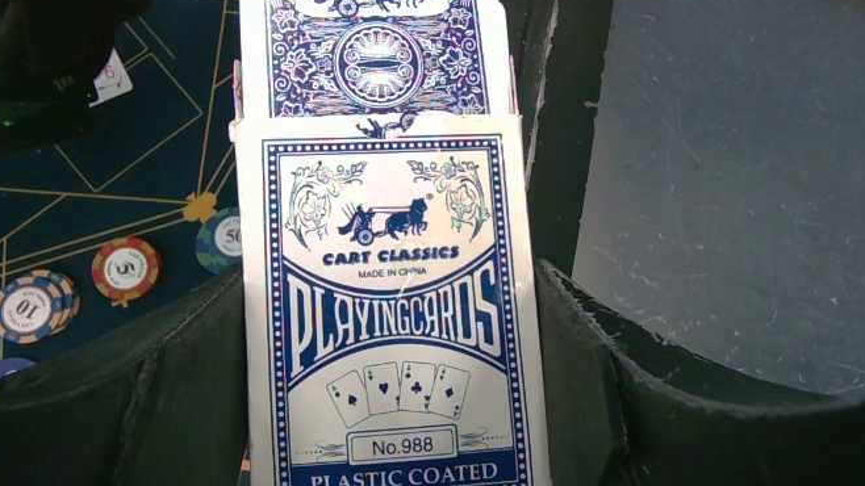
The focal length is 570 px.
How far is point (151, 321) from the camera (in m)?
0.096
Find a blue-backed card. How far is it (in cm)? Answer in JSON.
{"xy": [375, 38], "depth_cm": 13.6}
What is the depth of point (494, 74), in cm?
13.8
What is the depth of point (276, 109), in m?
0.128
